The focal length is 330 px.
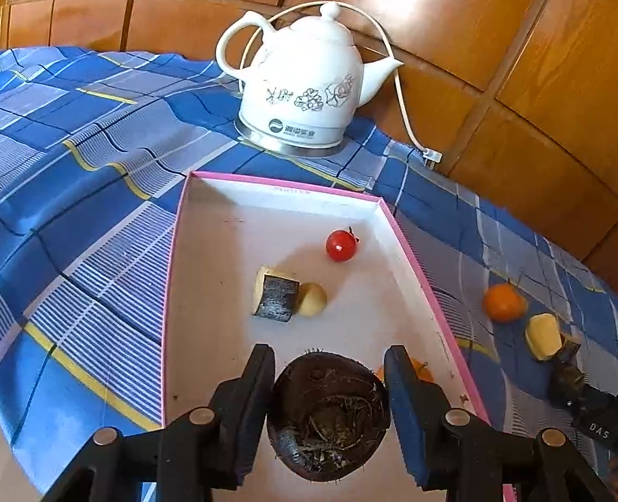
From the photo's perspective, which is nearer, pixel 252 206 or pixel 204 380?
pixel 204 380

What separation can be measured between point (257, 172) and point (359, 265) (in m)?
0.152

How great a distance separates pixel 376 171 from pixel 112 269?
34.8 cm

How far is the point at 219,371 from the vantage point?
179mm

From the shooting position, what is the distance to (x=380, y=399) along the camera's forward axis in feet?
0.336

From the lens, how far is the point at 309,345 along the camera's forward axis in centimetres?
21.1

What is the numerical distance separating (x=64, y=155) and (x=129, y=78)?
11.96 inches

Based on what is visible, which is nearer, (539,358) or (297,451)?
(297,451)

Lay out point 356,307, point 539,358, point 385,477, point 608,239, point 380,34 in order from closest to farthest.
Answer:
point 385,477 → point 356,307 → point 539,358 → point 380,34 → point 608,239

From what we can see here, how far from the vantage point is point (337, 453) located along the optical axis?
3.55 inches

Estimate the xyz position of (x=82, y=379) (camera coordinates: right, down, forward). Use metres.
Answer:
(-0.130, 0.071, 0.146)

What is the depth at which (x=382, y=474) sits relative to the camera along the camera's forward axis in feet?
0.516

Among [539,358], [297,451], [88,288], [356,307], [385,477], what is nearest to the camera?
[297,451]

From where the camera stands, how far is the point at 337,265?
274 millimetres

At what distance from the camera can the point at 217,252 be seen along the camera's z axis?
0.805 ft

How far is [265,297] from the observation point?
0.639ft

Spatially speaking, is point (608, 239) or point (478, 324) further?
point (608, 239)

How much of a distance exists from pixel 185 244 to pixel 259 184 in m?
0.090

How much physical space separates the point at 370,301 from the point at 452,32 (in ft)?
1.479

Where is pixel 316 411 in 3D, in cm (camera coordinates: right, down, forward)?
(0.2, 5.0, 9.5)

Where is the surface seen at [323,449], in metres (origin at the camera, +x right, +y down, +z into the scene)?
(0.004, 0.062, 0.091)

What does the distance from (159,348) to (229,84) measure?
480 millimetres

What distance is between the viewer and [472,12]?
0.372 metres
